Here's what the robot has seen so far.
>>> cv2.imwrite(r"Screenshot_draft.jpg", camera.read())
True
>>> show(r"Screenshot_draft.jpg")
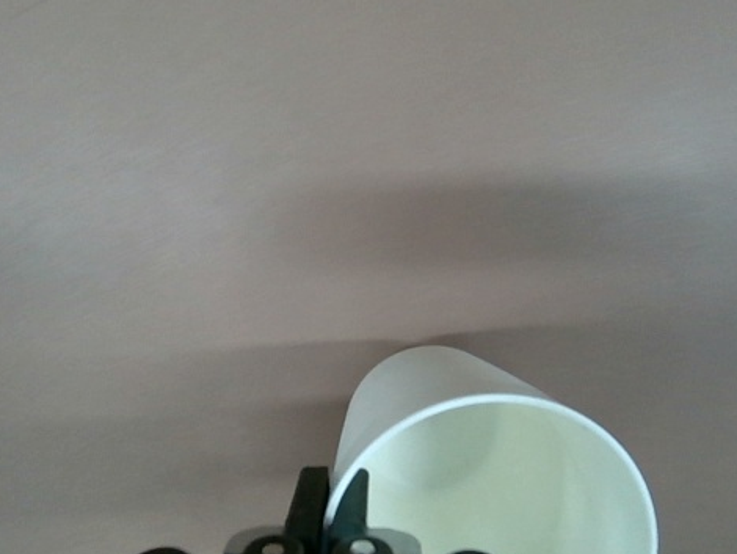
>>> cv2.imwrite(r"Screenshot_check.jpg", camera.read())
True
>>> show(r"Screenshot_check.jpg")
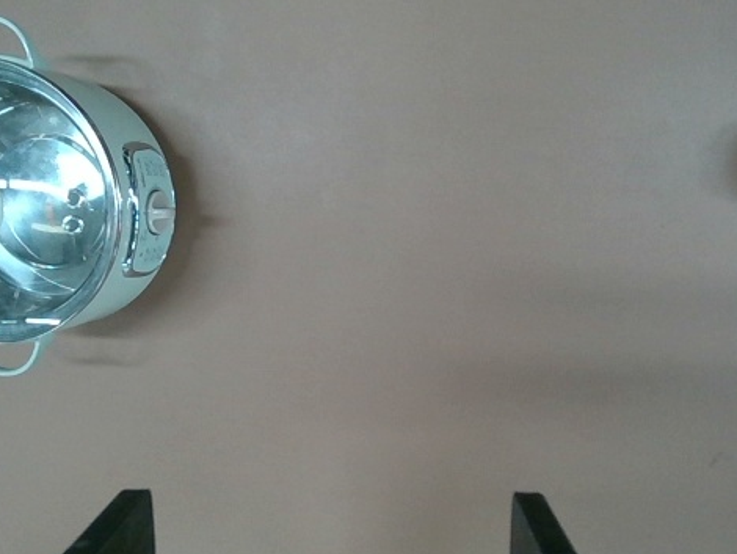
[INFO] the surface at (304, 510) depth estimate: 0.674 m
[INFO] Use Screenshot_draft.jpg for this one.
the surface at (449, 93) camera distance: 0.214 m
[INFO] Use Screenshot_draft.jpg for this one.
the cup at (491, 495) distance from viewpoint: 0.204 m
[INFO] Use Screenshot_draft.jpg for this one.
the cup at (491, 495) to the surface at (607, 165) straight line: 0.123 m
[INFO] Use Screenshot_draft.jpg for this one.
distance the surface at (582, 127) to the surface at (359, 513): 0.155 m
